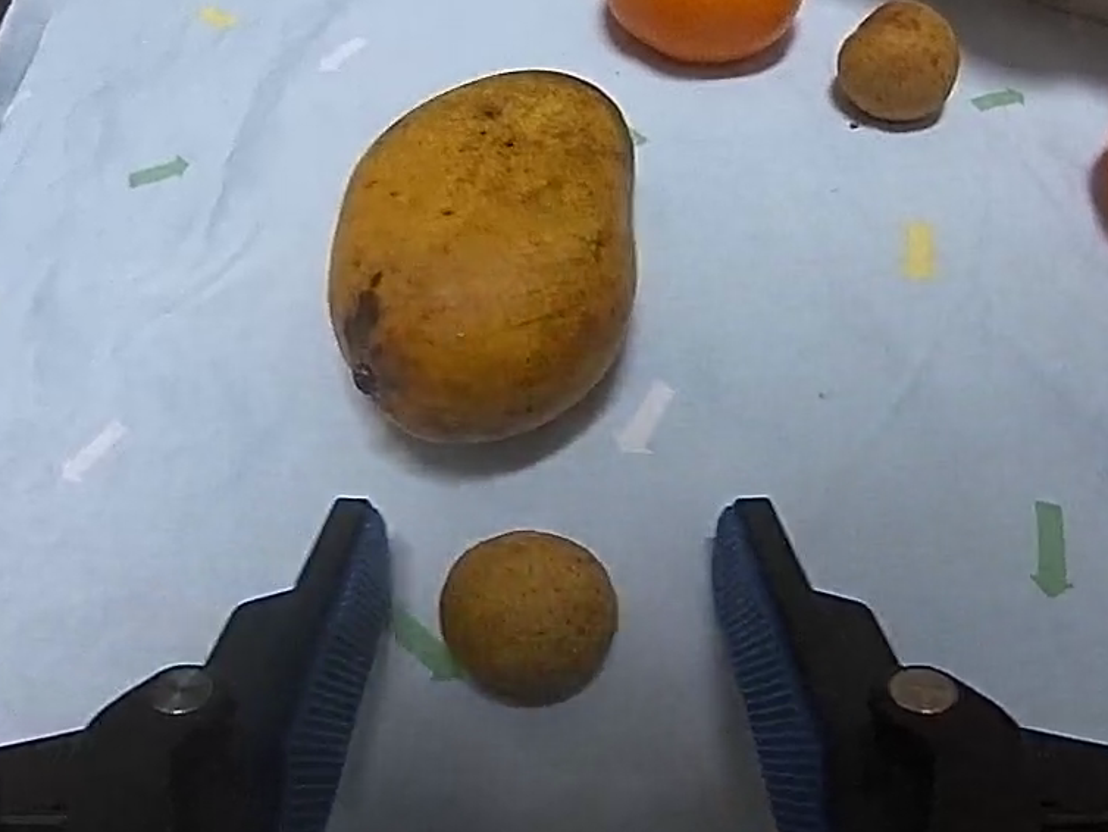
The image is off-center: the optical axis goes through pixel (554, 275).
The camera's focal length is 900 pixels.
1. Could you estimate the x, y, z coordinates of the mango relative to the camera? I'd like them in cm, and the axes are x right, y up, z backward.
(-0.9, 0.2, -12.0)
